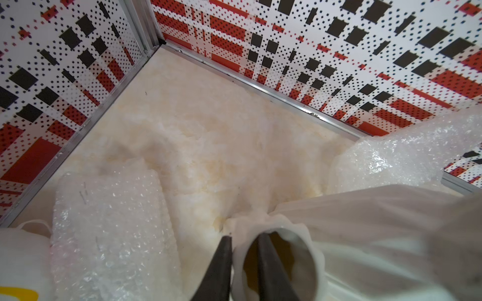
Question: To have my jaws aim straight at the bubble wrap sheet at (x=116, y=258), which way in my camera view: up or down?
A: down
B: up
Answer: A

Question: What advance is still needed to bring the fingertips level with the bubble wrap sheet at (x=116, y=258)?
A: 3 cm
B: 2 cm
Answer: A

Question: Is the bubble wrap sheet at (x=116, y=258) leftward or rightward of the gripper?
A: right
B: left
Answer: B

